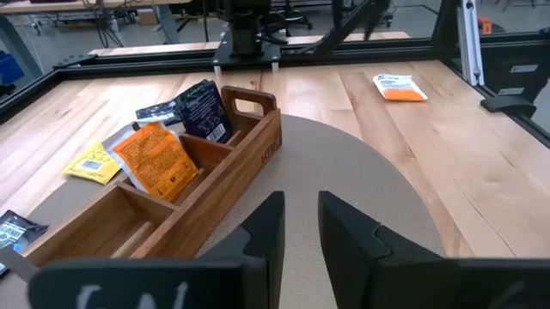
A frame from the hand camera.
The distance between the lens and the box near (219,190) is 238 mm.
The side offset from the fingertips to the box works out to 60 mm to the left.
